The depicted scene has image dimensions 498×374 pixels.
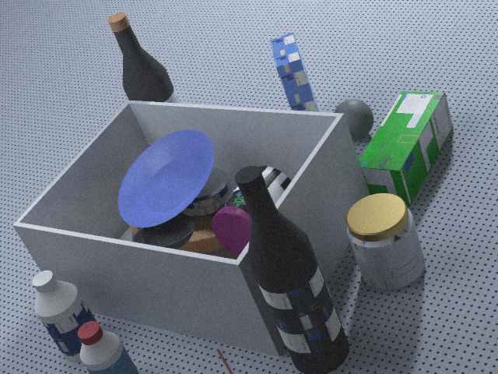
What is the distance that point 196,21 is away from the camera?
2092 mm

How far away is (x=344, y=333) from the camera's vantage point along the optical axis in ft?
3.992

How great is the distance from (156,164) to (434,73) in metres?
0.518

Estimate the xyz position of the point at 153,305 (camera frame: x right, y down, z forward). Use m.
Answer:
(-0.132, 0.165, 1.333)

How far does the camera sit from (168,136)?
1.464 m

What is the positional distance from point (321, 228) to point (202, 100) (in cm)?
58.6

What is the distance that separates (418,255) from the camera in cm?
126.7

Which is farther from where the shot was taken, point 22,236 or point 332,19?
point 332,19

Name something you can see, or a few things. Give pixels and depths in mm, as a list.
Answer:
- box [293, 74]: 1492 mm
- jar [385, 241]: 1227 mm

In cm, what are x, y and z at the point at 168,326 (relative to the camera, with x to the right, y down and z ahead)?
(-11.3, 19.7, 135.3)

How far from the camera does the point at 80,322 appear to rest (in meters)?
1.337

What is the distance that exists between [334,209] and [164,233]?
245mm

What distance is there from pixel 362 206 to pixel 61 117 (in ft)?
2.893

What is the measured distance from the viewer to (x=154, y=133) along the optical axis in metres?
1.571

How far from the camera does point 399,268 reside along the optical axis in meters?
1.253

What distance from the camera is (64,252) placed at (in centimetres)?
136.0

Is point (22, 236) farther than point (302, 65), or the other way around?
point (302, 65)

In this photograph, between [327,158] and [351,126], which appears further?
[351,126]
